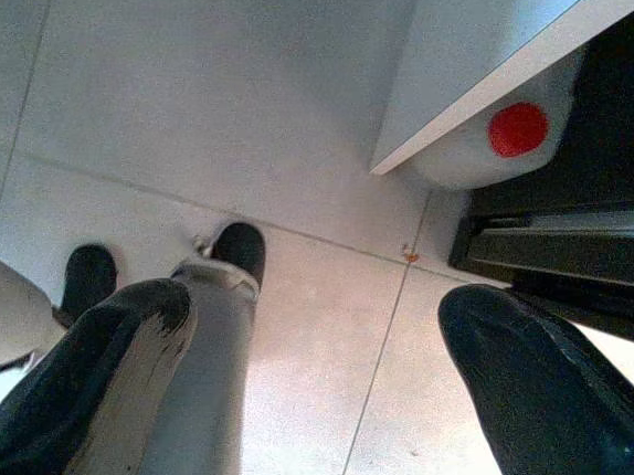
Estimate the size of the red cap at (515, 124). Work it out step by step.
Real size ≈ 4.5 cm
Opposite edges: (507, 107), (527, 150)
Size in the image = sqrt((527 - 507)^2 + (150 - 107)^2) = 47 px
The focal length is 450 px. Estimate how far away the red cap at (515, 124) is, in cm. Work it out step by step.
Distance = focal length * real size / size in the image = 450 * 4.5 / 47 = 43.1 cm
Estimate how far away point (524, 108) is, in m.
0.422
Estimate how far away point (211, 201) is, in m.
0.606
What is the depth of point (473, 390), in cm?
9.1
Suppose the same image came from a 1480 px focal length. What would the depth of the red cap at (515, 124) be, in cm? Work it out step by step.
Distance = focal length * real size / size in the image = 1480 * 4.5 / 47 = 141.7 cm
